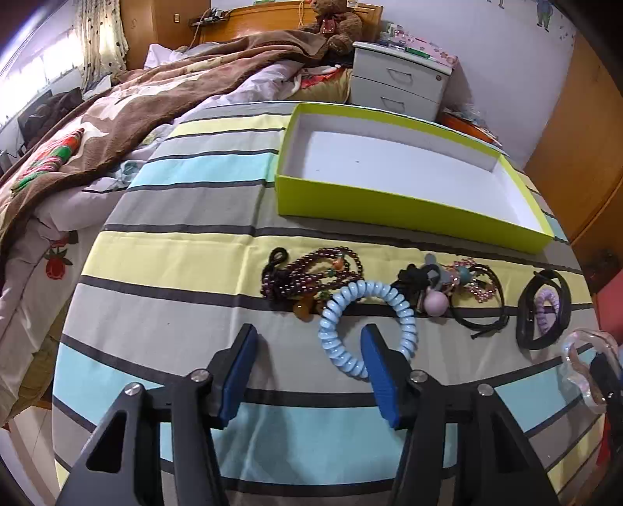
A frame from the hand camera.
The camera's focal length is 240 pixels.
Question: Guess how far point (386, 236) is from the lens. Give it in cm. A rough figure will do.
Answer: about 16 centimetres

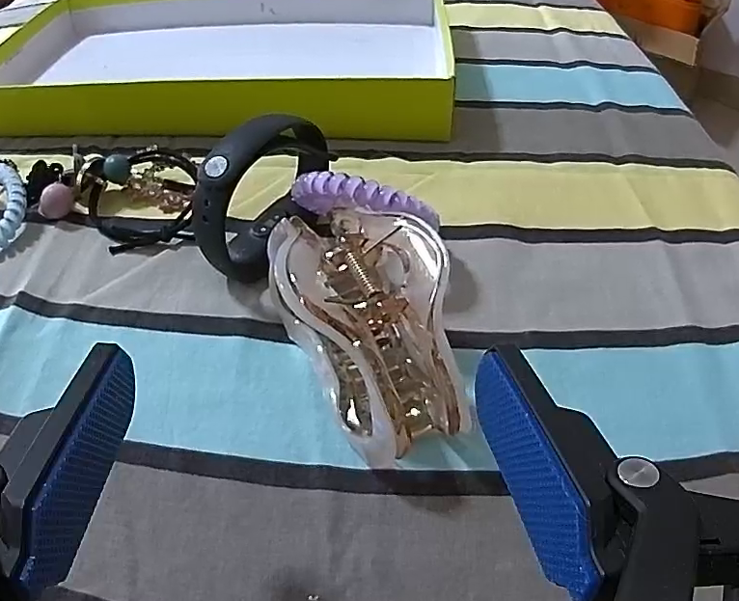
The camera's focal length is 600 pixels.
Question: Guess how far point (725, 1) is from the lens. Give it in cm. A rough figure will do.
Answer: about 95 centimetres

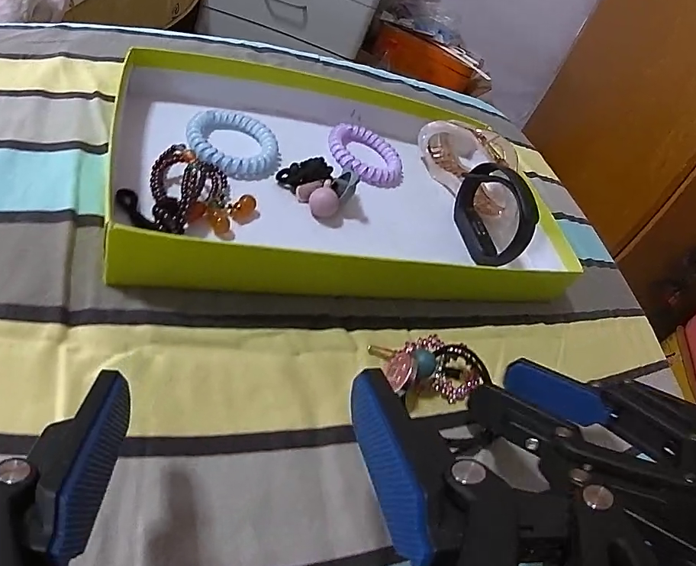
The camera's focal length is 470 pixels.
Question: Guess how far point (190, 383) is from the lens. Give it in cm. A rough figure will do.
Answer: about 16 centimetres

